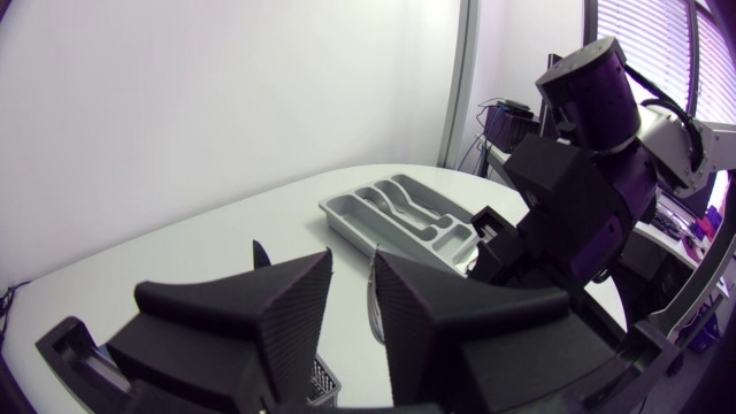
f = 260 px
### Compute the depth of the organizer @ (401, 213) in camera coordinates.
25.5 in or so.

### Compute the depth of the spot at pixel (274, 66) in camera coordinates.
23.2 in or so.

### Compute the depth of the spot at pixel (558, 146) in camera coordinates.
3.5 in or so.

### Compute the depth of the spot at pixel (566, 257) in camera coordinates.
3.7 in or so.

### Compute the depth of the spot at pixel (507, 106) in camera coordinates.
44.8 in or so.

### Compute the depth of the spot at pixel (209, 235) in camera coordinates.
20.6 in or so.

